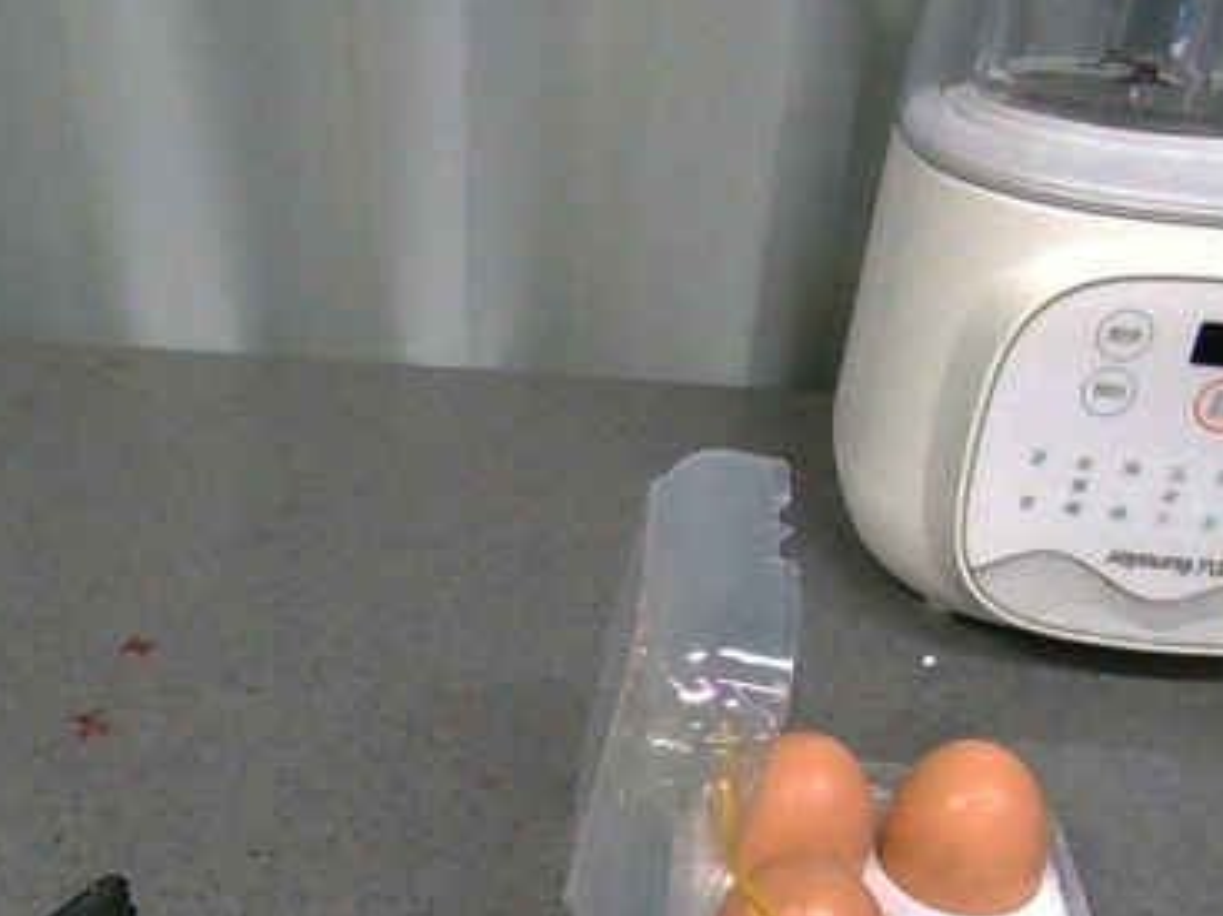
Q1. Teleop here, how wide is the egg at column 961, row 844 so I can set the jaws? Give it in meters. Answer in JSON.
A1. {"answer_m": 0.04}

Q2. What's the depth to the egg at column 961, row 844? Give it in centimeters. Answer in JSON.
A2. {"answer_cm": 32}

